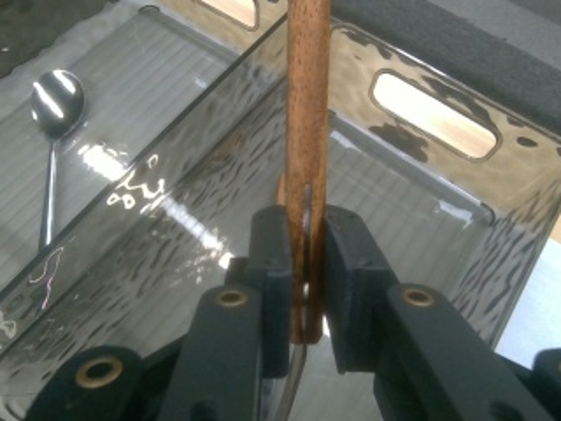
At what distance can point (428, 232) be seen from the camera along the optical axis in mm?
261

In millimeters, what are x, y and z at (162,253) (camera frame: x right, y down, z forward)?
(-65, 24, 208)

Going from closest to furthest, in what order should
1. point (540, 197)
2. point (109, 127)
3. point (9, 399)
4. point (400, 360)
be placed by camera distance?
point (400, 360), point (9, 399), point (540, 197), point (109, 127)

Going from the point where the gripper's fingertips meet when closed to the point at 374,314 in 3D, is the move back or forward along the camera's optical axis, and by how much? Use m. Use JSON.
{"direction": "back", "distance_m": 0.039}

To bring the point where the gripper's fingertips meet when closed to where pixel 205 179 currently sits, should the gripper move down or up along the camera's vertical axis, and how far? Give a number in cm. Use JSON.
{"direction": "up", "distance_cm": 2.3}

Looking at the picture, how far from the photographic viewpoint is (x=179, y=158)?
0.703 ft

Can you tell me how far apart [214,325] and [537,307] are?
25.8 cm

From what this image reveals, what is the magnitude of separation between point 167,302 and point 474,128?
210mm

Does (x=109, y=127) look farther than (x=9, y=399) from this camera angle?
Yes

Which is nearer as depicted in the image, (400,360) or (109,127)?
(400,360)

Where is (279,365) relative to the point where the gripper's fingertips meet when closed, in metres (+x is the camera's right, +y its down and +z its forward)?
(-0.006, 0.023, -0.039)

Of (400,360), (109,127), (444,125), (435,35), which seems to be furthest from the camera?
(435,35)

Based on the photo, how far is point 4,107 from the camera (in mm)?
269

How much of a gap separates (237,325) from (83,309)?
14.0cm

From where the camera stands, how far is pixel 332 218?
90 millimetres

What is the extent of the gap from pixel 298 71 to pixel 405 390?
0.204 ft

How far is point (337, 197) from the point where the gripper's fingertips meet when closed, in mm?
158

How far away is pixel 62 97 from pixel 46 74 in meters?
0.024

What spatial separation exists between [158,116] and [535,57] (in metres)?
1.484

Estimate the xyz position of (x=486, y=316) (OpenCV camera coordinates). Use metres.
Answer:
(0.094, 0.049, 0.177)

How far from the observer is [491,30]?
1353 mm

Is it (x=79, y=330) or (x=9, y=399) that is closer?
(x=9, y=399)

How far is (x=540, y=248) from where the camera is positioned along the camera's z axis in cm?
17.5

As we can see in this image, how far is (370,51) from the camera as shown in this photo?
0.231 m

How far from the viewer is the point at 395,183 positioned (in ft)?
0.901

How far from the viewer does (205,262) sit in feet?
0.778

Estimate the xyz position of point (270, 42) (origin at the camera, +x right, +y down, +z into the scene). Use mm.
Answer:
(-6, -102, 231)
